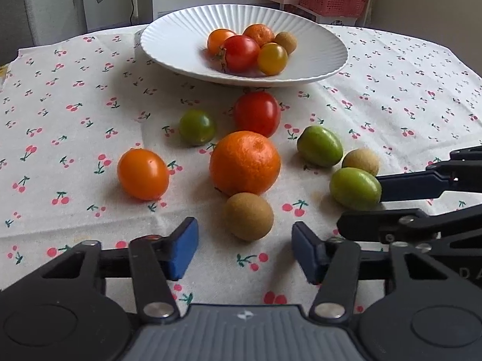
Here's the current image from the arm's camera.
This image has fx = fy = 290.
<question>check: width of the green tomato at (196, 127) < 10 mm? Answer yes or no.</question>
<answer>No</answer>
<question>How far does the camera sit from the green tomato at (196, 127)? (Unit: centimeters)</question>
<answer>20.2 cm</answer>
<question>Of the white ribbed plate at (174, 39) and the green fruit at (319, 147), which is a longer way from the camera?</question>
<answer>The white ribbed plate</answer>
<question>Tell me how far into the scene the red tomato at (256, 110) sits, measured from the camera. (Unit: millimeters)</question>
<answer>209 mm</answer>
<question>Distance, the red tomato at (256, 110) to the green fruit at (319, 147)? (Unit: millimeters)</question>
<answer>52 mm</answer>
